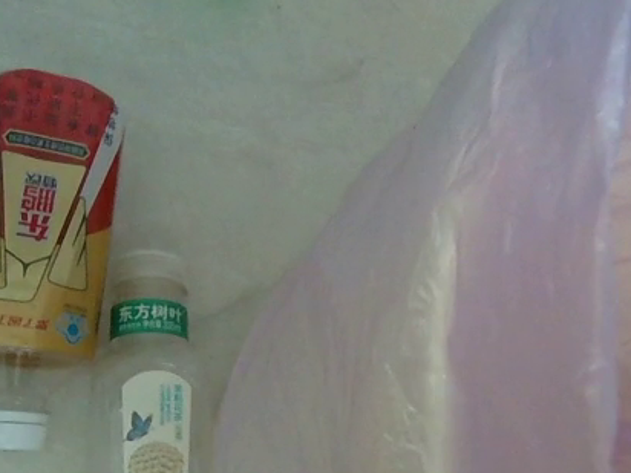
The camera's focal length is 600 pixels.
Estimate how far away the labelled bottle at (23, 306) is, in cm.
28.9
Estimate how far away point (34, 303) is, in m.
0.269
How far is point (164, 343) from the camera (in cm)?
30.9
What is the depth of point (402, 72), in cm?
47.3
